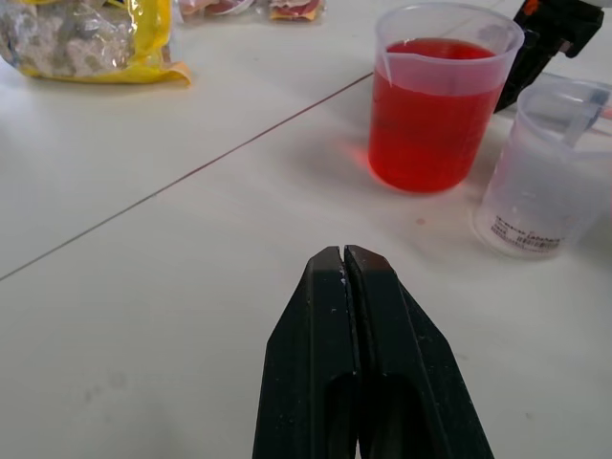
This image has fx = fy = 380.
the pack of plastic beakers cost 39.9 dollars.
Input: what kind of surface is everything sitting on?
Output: it's all on a plain white surface, like a tabletop, with a thin dark line running across it.
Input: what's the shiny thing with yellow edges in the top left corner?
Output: it looks like a plastic bag or packet with yellow edges and a see-through part.
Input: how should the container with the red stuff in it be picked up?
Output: grip it gently by the sides and keep it upright so nothing spills.
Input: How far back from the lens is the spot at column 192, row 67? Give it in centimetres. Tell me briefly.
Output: I'd say 42.1 cm.
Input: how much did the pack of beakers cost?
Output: the pack cost 39.9 dollars.
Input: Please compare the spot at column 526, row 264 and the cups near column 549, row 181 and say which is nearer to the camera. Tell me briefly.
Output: Looks like the cups near column 549, row 181.
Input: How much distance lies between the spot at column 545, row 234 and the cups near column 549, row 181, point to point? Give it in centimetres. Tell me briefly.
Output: roughly 4.3 cm
